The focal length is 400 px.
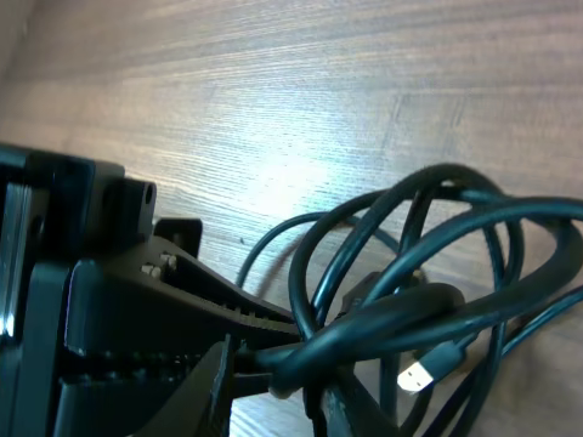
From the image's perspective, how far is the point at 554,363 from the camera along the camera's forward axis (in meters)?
0.178

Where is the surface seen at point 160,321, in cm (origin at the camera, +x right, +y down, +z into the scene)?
(-3.4, 2.7, 10.1)

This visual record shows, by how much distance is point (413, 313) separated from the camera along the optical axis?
87 mm

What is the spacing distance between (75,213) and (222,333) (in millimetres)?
54

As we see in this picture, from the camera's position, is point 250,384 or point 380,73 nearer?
point 250,384

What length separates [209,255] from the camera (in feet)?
0.950

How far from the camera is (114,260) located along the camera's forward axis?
107 millimetres

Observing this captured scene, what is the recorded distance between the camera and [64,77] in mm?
486

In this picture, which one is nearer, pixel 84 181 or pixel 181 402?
pixel 181 402

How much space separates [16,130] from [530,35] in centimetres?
58.7

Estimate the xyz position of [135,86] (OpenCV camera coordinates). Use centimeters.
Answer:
(-16.2, -13.7, 40.0)

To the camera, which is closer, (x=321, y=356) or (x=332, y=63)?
(x=321, y=356)

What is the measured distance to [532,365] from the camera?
7.14 inches

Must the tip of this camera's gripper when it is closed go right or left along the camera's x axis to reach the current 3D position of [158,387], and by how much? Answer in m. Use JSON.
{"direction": "left", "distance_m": 0.031}

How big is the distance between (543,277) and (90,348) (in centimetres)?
10.9

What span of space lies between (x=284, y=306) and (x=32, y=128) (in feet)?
1.472

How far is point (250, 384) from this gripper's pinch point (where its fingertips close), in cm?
2.3

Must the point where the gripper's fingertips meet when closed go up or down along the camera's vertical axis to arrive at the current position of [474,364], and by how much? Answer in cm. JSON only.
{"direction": "down", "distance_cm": 3.6}

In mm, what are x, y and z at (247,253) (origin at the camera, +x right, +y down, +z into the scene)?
(-31, 24, 274)

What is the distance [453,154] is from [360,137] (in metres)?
0.059

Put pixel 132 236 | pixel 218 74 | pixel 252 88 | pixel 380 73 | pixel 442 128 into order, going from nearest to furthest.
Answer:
pixel 132 236 < pixel 442 128 < pixel 380 73 < pixel 252 88 < pixel 218 74

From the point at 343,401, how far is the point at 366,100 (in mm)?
227

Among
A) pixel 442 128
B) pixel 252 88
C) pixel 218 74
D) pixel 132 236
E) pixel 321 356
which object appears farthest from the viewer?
pixel 218 74

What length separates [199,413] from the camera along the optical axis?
0.201 ft

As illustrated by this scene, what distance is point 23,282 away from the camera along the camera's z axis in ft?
0.306

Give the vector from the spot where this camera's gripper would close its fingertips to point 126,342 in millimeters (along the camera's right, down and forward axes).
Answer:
(-37, -3, 2)

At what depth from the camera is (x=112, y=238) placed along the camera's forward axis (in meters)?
0.128
